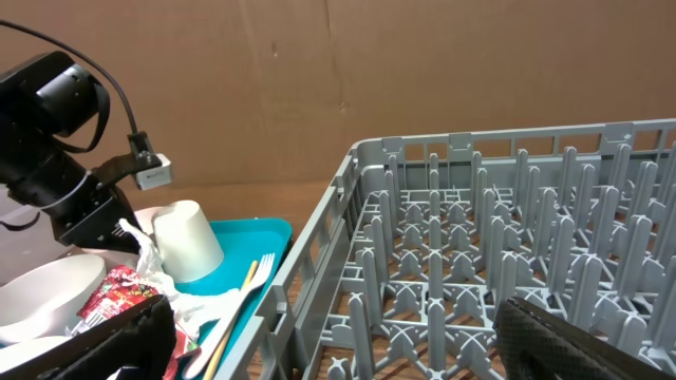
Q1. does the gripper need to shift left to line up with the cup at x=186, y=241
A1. Yep

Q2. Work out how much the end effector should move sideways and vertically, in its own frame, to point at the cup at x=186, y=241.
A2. 178 millimetres left and 154 millimetres down

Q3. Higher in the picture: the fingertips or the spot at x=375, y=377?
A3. The fingertips

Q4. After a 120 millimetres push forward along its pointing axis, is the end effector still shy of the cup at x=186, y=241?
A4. Yep

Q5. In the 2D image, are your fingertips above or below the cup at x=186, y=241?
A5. Below

